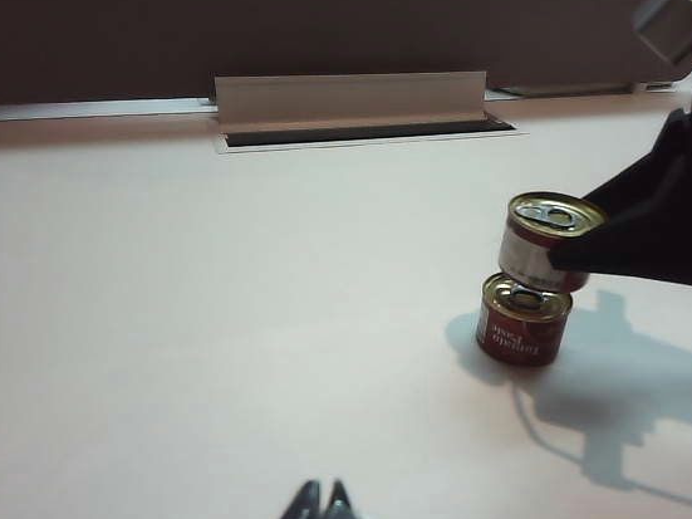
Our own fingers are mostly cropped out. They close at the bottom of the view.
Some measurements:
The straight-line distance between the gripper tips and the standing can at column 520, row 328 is 255 mm.
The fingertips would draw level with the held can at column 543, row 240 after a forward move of 213 mm.
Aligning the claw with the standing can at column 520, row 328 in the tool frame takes 89 mm to the right and 110 mm down.
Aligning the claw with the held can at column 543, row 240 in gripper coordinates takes 95 mm to the right and 53 mm down.
